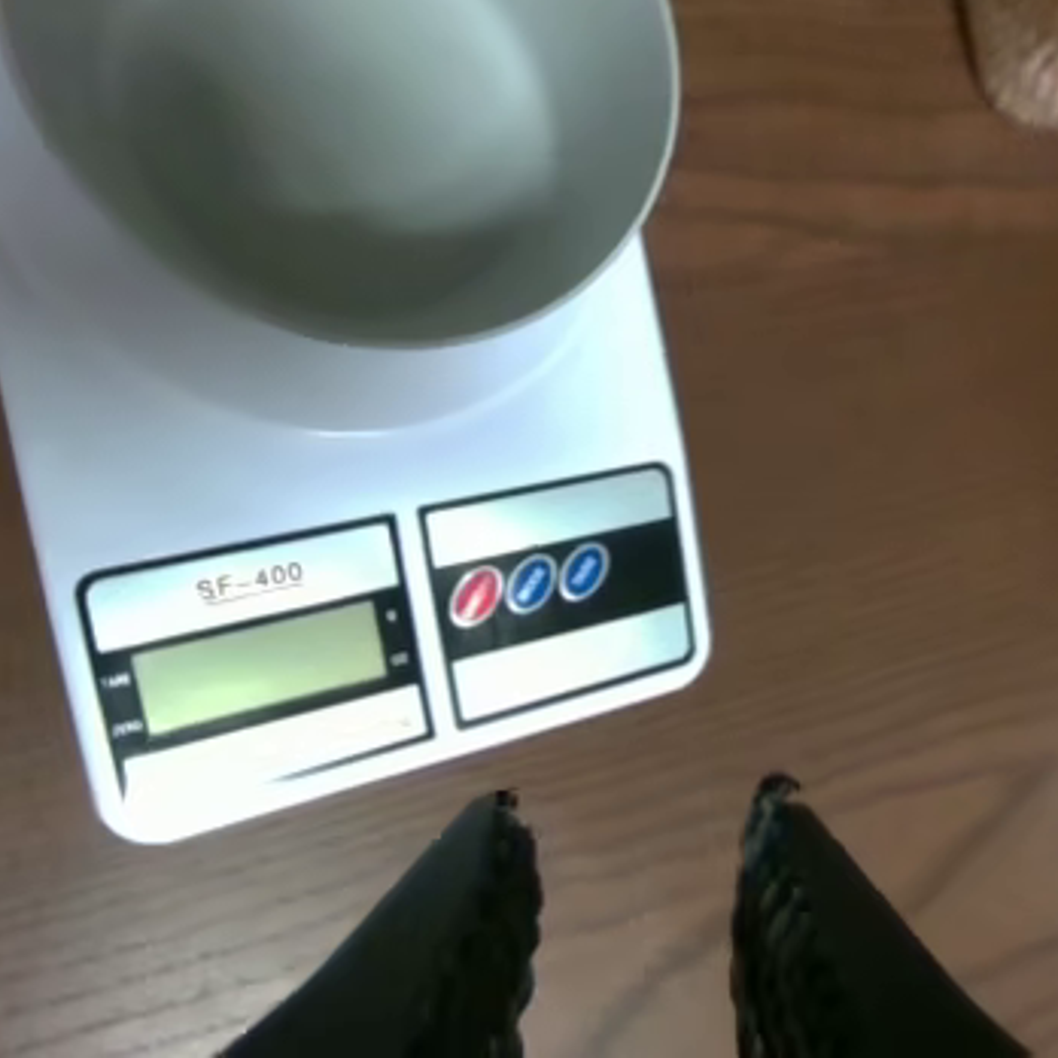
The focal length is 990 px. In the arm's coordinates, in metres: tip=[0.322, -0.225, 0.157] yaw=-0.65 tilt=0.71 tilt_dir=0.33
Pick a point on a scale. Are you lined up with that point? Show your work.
Scale: at (369, 554)
Going straight down, the gripper lands at: (360, 720)
Error right in the picture ≈ 0.000 m
Error up in the picture ≈ 0.039 m
Picture right, in the arm's axes = (cos(yaw), sin(yaw)) = (cos(-0.65), sin(-0.65)) = (0.796, -0.605)
Picture up, in the arm's axes = (-sin(yaw), cos(yaw)) = (0.605, 0.796)
Move = error right × picture right + error up × picture up = 0.000 × (0.796, -0.605) + 0.039 × (0.605, 0.796) = (0.024, 0.031) m
Goal = tip + move = (0.322, -0.225) + (0.024, 0.031) = (0.346, -0.194) m
Distance to move = √(0.024² + 0.031²) = 0.039 m
Lined up (within 0.02 m)? 0.039 ≥ 0.02, so no
